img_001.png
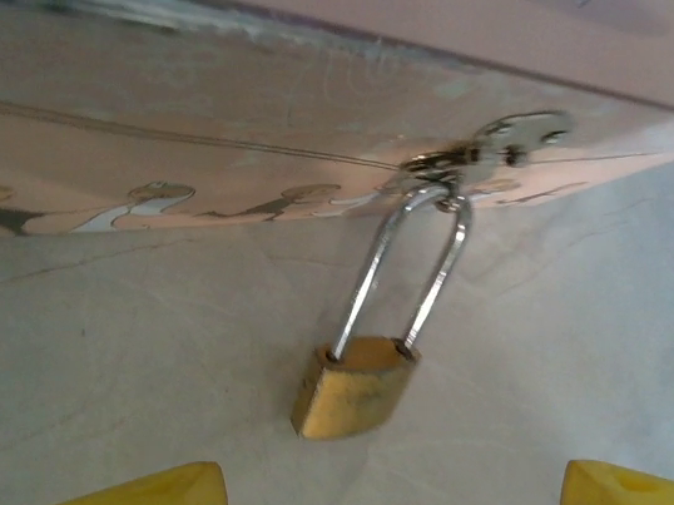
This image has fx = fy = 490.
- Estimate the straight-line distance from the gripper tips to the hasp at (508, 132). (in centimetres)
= 6.8
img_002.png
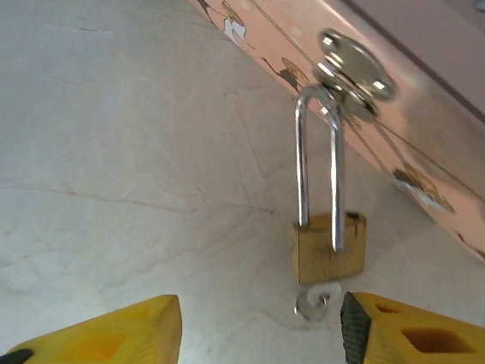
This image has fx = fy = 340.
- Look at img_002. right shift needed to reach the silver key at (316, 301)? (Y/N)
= Y
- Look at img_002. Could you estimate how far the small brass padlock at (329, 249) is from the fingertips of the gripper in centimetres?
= 4.9
